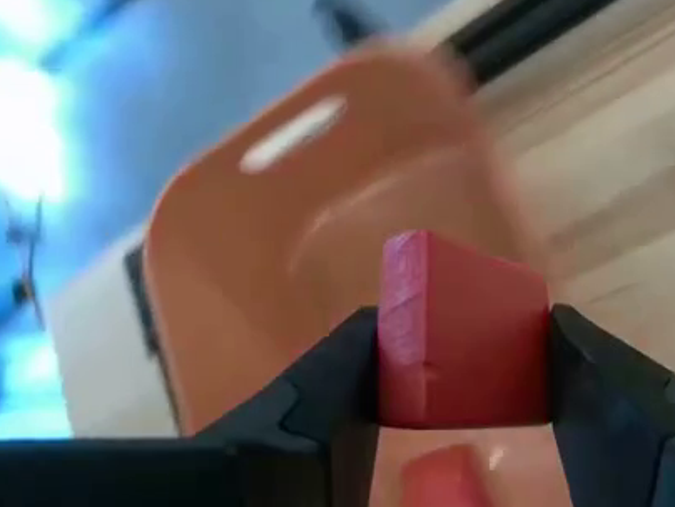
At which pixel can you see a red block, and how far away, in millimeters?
[458,333], 85 millimeters

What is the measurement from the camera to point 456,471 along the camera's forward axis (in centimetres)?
22.8

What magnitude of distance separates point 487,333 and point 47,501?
0.215 feet

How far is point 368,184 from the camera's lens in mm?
259

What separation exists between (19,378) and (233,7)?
1.408 metres

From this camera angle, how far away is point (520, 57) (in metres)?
0.227

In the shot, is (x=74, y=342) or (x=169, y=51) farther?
(x=169, y=51)

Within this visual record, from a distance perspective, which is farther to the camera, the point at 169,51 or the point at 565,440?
the point at 169,51

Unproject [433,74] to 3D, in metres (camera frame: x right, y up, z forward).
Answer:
(0.032, 0.060, 0.177)

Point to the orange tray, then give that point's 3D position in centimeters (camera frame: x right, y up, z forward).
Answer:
(326, 186), at (-0.4, 3.1, 25.4)

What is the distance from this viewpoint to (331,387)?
2.86 inches

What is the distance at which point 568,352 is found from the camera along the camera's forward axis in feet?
0.271

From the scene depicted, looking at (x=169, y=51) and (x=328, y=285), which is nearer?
(x=328, y=285)

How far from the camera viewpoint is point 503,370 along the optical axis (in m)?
0.088

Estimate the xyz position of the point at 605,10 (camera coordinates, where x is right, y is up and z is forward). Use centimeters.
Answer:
(11.2, 10.2, 21.0)

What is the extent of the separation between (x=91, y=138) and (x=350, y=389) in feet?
6.456

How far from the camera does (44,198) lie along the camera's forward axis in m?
1.955

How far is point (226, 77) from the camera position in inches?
60.43

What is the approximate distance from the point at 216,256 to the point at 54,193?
1913 mm
